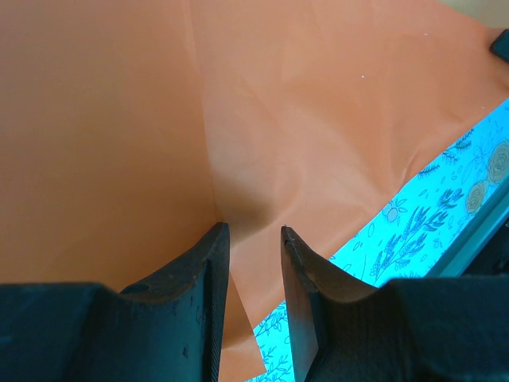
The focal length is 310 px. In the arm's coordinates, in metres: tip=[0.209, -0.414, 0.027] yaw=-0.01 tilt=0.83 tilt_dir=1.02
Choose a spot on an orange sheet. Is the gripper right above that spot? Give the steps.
Orange sheet: at (160, 119)
Spot straight below the gripper: (242, 224)
Offset right in the image: about -0.040 m
Offset up in the image: about 0.052 m
Image right, in the arm's axes = (cos(yaw), sin(yaw)) = (cos(-0.01), sin(-0.01)) = (1.000, -0.010)
Image up, in the arm's axes = (-sin(yaw), cos(yaw)) = (0.010, 1.000)
Move = offset right * image right + offset up * image up = -0.040 * (1.000, -0.010) + 0.052 * (0.010, 1.000) = (-0.039, 0.052) m
New position = tip + move = (0.209, -0.414) + (-0.039, 0.052) = (0.170, -0.362) m
Distance to move = sqrt((-0.039)^2 + 0.052^2) = 0.065 m
Lined up (within 0.02 m)? 0.065 >= 0.02, so no
